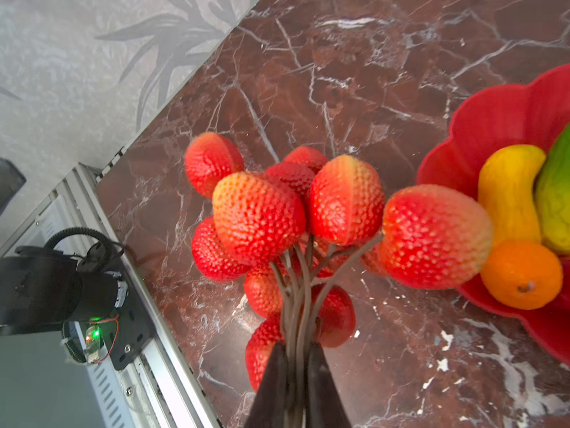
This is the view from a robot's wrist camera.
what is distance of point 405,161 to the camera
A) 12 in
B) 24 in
A
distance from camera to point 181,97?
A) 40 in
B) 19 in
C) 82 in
B
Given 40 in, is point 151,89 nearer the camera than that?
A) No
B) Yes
B
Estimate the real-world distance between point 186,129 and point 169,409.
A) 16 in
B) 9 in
A
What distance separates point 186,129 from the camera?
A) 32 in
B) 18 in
B
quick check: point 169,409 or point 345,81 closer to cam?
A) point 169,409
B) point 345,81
A
